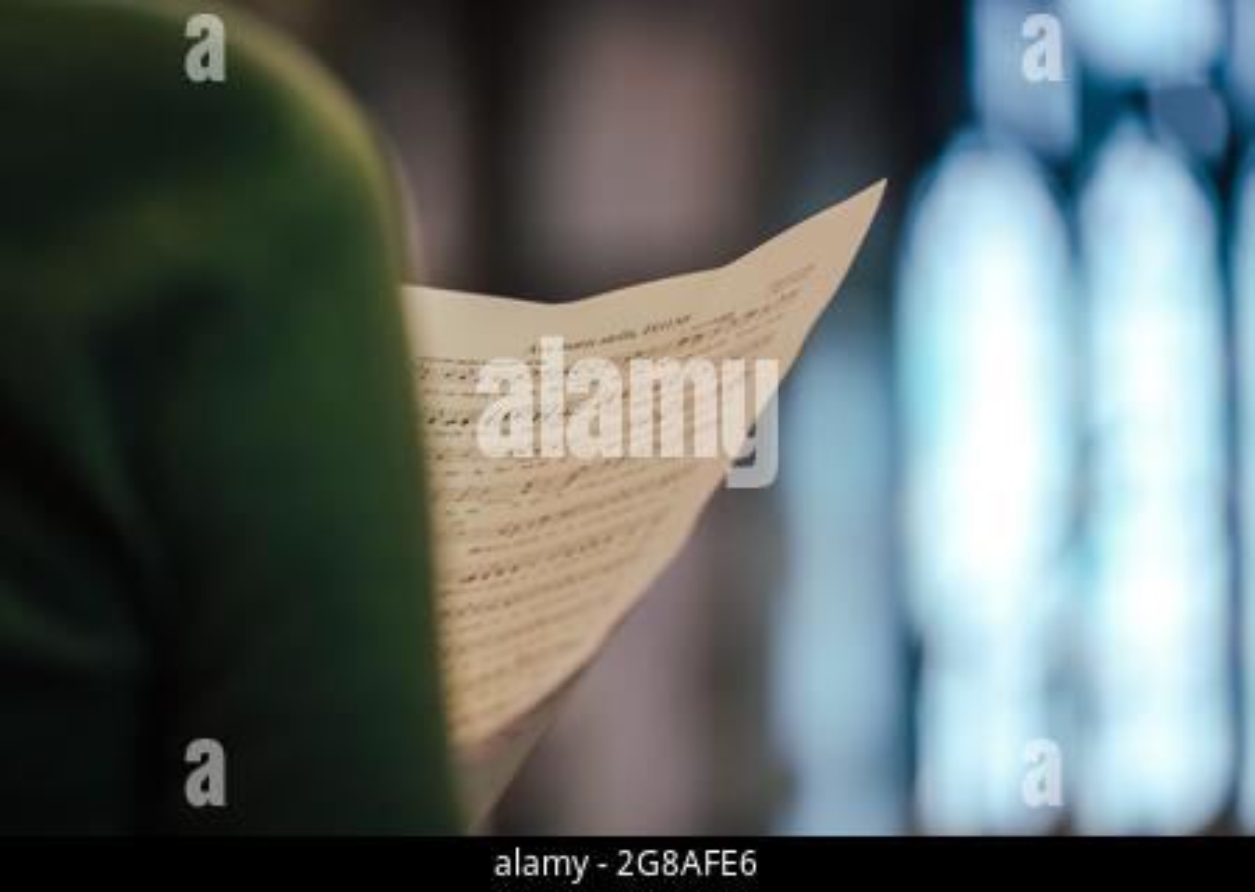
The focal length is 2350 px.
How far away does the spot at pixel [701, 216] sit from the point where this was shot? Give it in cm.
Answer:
Close to 91.9 centimetres.
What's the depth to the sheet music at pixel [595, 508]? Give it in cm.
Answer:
82.7 centimetres.
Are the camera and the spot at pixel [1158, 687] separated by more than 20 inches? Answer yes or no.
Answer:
Yes.
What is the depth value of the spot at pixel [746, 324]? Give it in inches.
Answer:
Estimated at 34.7 inches.
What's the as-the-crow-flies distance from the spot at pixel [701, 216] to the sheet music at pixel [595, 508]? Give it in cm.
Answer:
Best guess: 15.0 centimetres.
